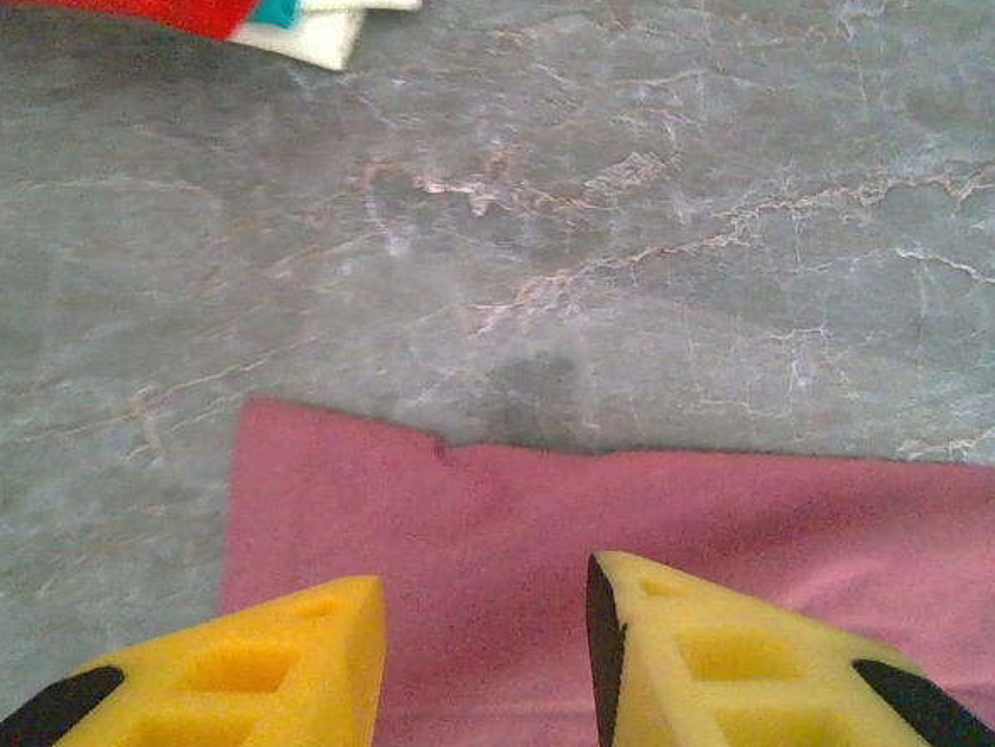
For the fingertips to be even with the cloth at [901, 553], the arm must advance 59 millimeters.
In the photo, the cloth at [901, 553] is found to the right of the gripper.
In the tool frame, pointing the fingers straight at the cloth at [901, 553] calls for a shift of 105 millimeters right and 48 millimeters down.
